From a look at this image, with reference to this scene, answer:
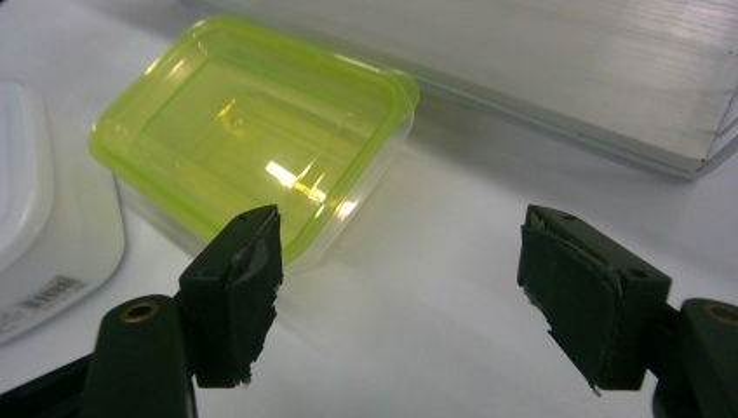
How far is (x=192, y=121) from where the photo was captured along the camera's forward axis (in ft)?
0.767

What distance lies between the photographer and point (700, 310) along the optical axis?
64 mm

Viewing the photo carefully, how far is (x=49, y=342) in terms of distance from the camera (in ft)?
0.681

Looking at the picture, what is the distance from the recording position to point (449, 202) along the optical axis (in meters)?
0.199

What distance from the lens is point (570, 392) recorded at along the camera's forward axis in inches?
6.04

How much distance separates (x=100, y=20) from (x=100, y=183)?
0.212 m

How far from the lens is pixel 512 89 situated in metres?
0.202

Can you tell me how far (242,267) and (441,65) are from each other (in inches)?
7.24

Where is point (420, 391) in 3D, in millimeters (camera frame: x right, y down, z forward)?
(23, 79, 164)

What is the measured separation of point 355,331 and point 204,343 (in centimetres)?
11.8

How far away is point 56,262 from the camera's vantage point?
180 mm

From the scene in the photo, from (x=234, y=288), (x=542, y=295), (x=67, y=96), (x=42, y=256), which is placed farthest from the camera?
(x=67, y=96)

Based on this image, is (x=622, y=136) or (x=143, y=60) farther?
(x=143, y=60)

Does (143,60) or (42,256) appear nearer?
(42,256)

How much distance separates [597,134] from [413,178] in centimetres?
9.4

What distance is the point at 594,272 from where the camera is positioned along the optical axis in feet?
0.237

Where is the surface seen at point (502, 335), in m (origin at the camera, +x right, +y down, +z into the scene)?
(0.059, 0.056, 0.167)

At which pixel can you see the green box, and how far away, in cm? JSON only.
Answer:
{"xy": [263, 131], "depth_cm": 24.3}
